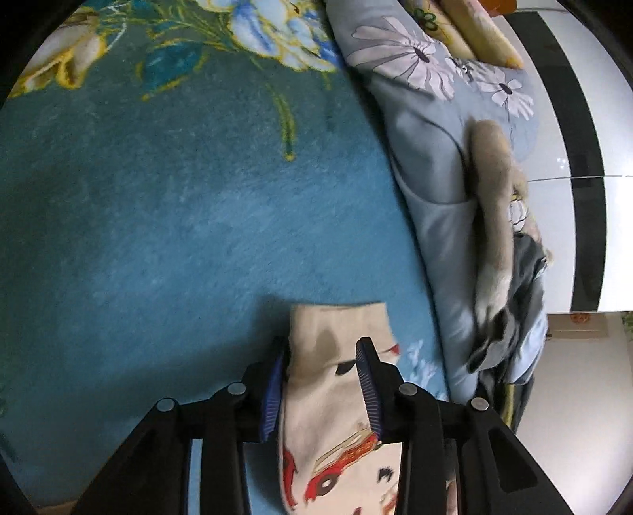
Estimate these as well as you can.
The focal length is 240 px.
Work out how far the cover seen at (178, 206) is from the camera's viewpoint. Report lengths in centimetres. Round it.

That's 9 centimetres.

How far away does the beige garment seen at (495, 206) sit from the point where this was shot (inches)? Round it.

That's 7 inches.

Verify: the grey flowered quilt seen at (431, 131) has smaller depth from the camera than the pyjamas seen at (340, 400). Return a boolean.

False

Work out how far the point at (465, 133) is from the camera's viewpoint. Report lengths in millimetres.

It's about 204 millimetres away.

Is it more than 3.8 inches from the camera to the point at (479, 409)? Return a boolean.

False

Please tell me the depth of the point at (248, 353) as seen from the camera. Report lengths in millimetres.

It's roughly 107 millimetres from the lens.

